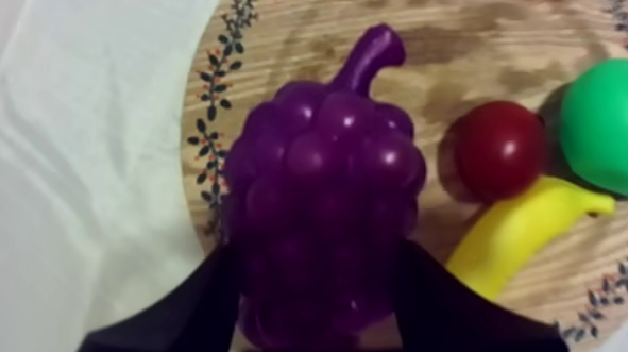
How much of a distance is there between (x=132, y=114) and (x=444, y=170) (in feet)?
0.700

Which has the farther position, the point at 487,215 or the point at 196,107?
the point at 196,107

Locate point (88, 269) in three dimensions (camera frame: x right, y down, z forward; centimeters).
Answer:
(-17.6, 7.4, 28.1)

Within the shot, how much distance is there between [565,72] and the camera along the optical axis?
21.0cm

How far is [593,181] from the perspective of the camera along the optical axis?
182 mm

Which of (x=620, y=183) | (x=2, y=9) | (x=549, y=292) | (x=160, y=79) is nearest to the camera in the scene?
(x=620, y=183)

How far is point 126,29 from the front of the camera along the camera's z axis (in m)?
0.274

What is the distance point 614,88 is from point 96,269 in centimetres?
35.5

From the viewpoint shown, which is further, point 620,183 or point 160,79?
point 160,79

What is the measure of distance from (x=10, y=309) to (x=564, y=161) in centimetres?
47.5

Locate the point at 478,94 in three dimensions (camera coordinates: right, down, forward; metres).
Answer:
(0.096, -0.047, 0.222)

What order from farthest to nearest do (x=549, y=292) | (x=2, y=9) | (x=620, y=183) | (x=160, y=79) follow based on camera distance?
1. (x=2, y=9)
2. (x=160, y=79)
3. (x=549, y=292)
4. (x=620, y=183)

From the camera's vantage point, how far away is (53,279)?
290mm

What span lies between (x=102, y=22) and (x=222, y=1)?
0.380 feet

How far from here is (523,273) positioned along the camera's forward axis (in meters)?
0.218

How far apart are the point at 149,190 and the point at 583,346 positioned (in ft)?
1.004

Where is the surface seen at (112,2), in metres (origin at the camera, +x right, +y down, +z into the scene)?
(-0.160, -0.138, 0.277)

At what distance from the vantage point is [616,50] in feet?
0.644

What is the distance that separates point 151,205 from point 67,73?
13.9cm

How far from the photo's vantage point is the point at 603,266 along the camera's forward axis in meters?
0.201

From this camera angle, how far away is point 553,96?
0.213 m

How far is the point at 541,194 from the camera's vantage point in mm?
189

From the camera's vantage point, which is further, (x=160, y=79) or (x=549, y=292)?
(x=160, y=79)
